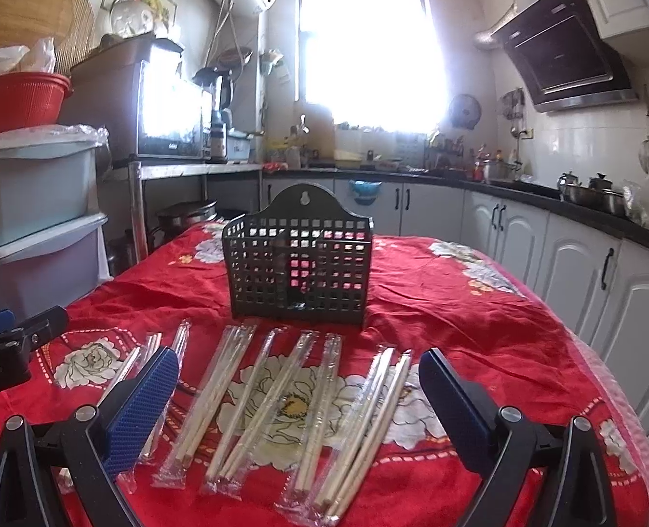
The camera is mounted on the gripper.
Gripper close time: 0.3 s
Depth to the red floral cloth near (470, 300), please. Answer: 40.4 centimetres
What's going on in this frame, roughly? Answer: Two dark grippers with blue pads reach over a red floral cloth in a kitchen, where plastic-wrapped sticks lie in front of a dark slotted basket.
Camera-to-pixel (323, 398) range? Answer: 23.7 centimetres
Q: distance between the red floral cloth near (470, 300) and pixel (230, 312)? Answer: 34.5 centimetres
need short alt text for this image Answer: Wrapped sticks and dark basket in kitchen
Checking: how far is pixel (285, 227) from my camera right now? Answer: 39.5 centimetres
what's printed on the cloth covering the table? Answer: It has large pale flowers printed on a red background.
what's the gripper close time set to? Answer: The gripper close time is 0.3 s.
